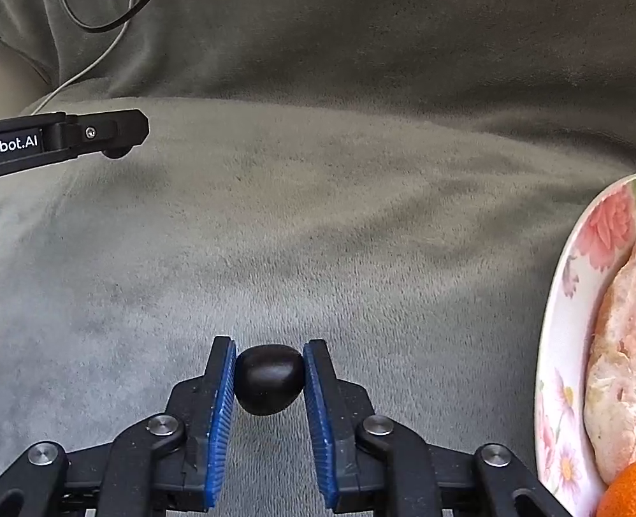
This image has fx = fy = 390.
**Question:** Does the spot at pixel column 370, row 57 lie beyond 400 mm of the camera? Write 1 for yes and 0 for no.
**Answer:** 0

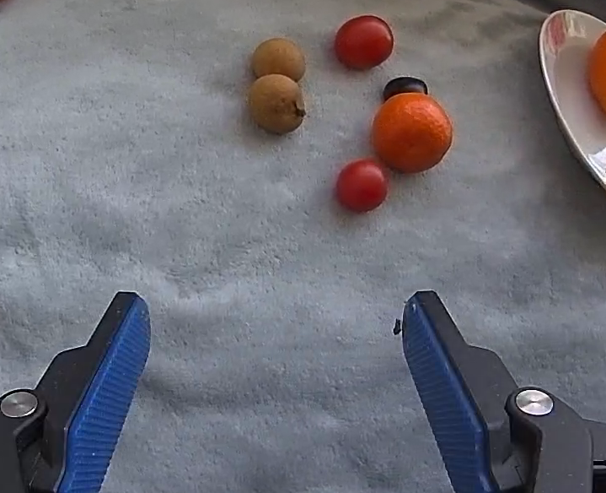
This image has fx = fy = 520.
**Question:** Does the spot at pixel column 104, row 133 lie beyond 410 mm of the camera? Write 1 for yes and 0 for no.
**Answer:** 0

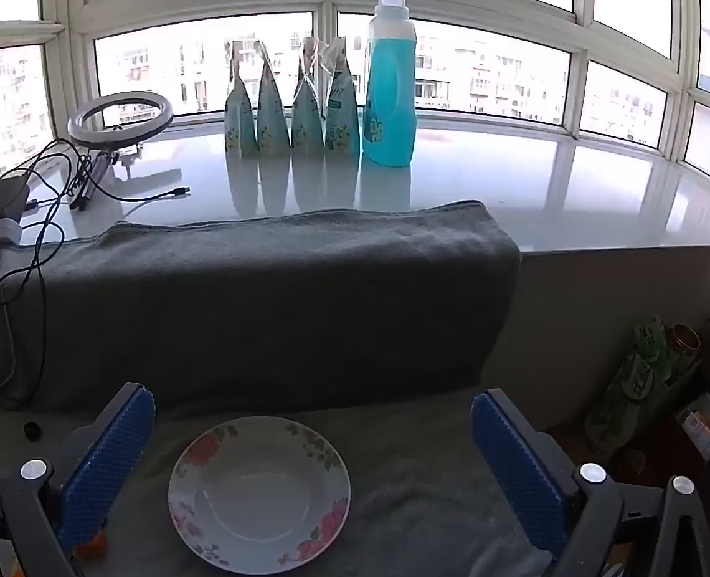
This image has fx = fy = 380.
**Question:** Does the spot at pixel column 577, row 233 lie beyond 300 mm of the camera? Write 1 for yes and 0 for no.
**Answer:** 1

